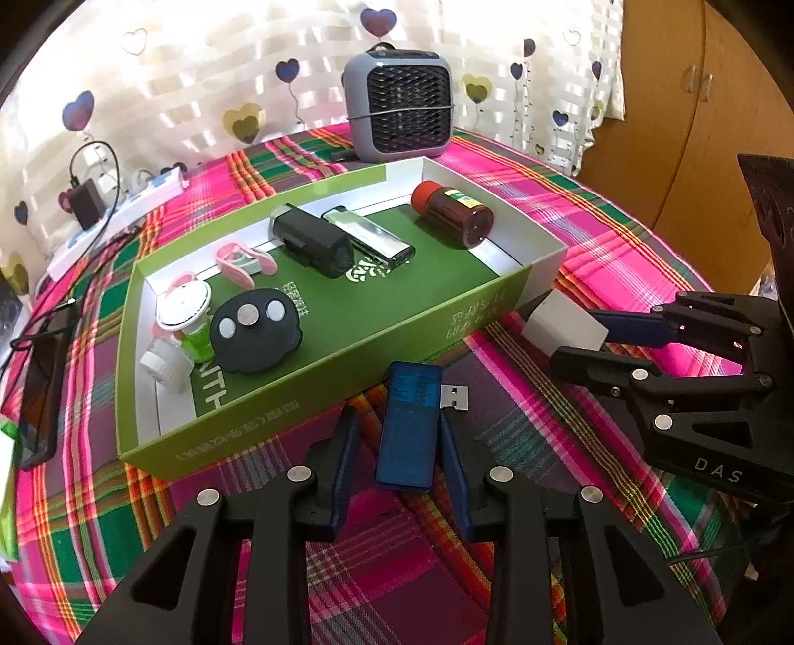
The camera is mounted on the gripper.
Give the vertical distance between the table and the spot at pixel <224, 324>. 2.4 cm
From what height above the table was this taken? 12.3 cm
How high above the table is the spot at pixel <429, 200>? 2.6 cm
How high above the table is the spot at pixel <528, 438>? 0.0 cm
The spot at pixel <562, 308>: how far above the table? 2.0 cm
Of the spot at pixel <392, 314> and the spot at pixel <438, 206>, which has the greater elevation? The spot at pixel <438, 206>
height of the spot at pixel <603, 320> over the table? 1.8 cm
